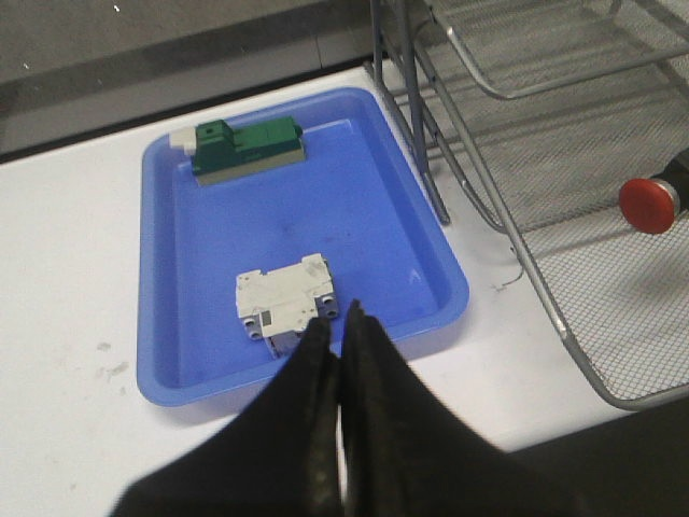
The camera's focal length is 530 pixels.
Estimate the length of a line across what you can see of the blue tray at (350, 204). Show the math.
Actual size ≈ 25.2 cm
Edge pixels: (140, 280), (422, 195)
Apparent size = √((422 − 140)² + (280 − 195)²) = 295 px
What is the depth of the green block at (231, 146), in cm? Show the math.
Actual size ≈ 11.4 cm
Edge pixels: (193, 156), (302, 130)
Apparent size = √((302 − 193)² + (156 − 130)²) = 112 px
Distance = focal length × actual size / apparent size = 530 × 11.4 / 112 = 53.9 cm
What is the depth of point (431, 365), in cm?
39.4
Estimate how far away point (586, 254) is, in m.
0.438
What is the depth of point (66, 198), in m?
0.581
